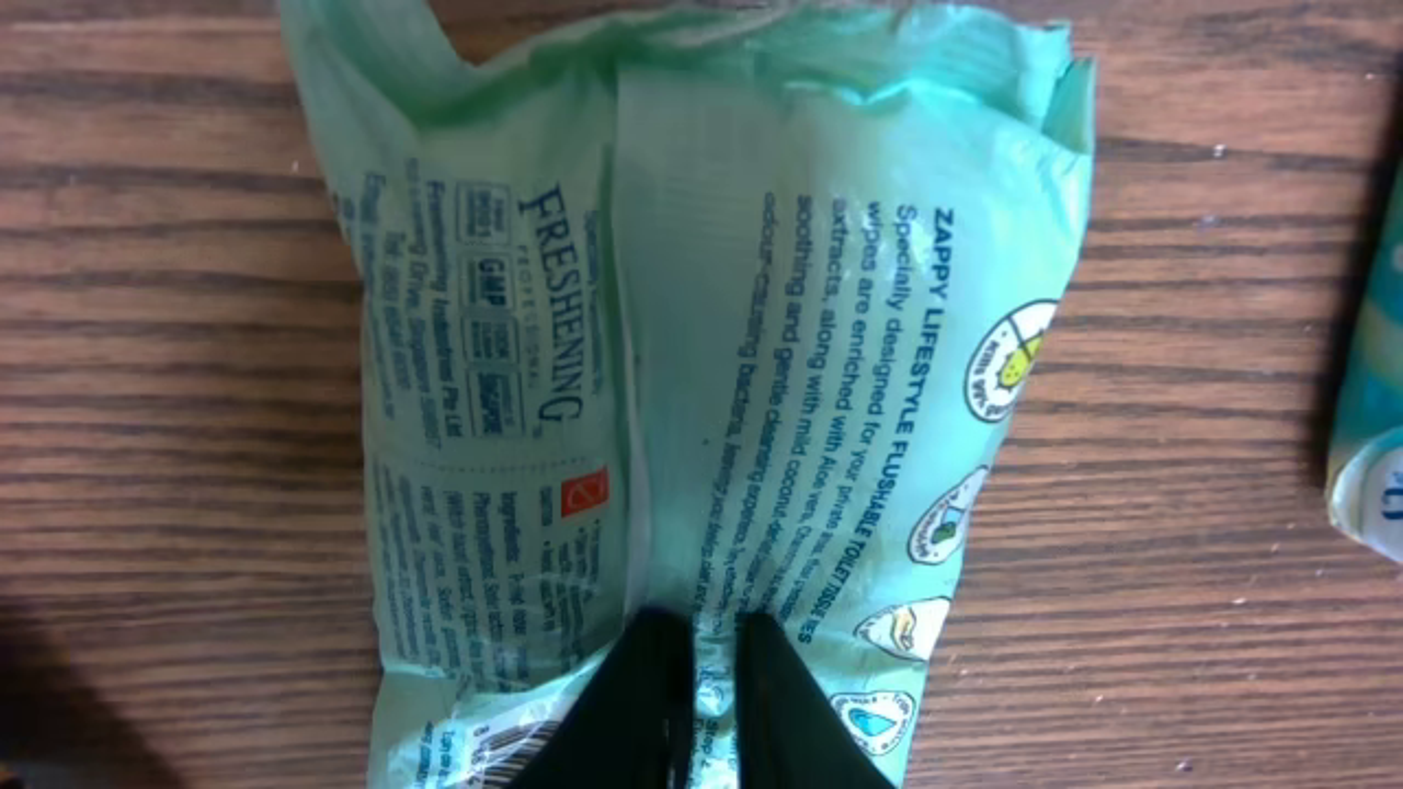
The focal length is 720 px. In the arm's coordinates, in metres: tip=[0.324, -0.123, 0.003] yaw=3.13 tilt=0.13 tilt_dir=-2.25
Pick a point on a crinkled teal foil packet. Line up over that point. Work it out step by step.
Crinkled teal foil packet: pixel (713, 220)
Spot straight below the gripper: (697, 647)
Gap right in the image ≈ 0.001 m
Gap up in the image ≈ 0.056 m
Image right, in the arm's axes = (cos(yaw), sin(yaw)) = (cos(3.13), sin(3.13)) = (-1.000, 0.012)
Image up, in the arm's axes = (-sin(yaw), cos(yaw)) = (-0.012, -1.000)
Move = gap right × image right + gap up × image up = 0.001 × (-1.000, 0.012) + 0.056 × (-0.012, -1.000) = (-0.002, -0.056) m
New position = tip + move = (0.324, -0.123) + (-0.002, -0.056) = (0.322, -0.179) m
Length of the move = √((-0.002)² + (-0.056)²) = 0.056 m
Already lined up (within 0.02 m)? 0.056 ≥ 0.02, so no
